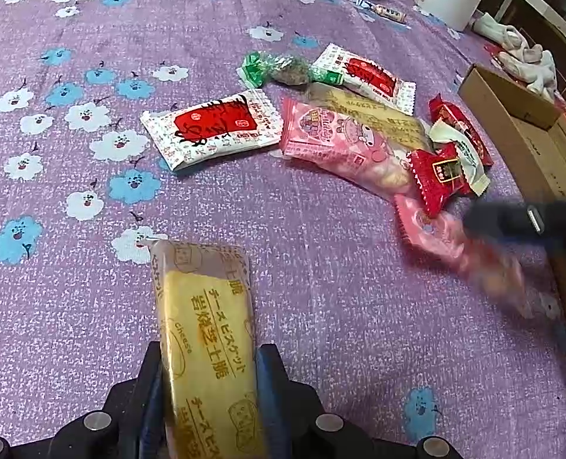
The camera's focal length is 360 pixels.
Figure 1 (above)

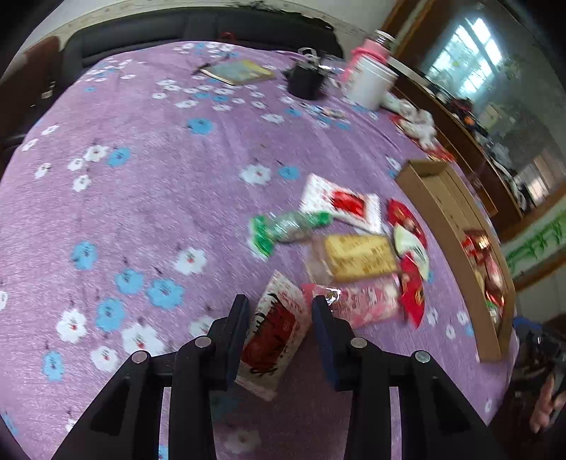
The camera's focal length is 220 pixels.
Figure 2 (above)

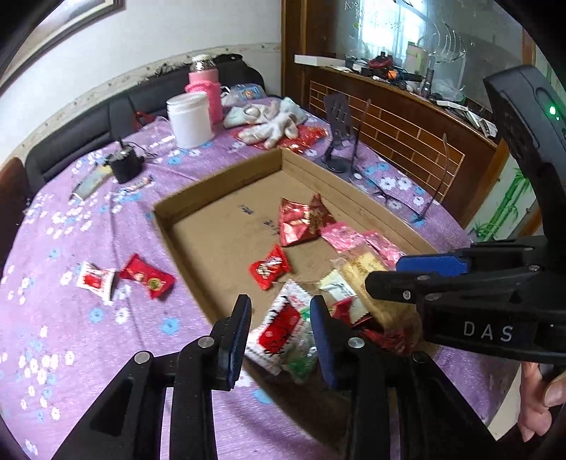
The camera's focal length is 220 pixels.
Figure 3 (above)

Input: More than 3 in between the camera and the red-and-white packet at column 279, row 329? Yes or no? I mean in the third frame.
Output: Yes
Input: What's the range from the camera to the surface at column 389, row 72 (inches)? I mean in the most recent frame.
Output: 25.5
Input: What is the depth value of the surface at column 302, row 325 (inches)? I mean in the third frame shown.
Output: 6.4
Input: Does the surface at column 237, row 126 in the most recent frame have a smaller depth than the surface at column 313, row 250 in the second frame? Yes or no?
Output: No
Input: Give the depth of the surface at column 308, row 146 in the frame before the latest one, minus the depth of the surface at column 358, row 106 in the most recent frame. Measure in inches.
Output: -23.9
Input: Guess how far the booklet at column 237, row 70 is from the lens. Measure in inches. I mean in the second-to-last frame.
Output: 10.8
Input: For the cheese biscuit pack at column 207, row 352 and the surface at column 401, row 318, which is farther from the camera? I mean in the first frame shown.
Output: surface at column 401, row 318
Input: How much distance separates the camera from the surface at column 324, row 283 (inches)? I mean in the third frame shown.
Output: 7.8
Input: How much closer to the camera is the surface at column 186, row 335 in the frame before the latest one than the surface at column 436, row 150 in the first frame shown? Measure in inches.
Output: 4.3
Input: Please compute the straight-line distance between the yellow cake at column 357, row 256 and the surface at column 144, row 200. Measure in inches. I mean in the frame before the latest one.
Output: 6.6
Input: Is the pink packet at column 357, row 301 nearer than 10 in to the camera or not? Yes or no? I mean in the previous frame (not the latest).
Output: Yes
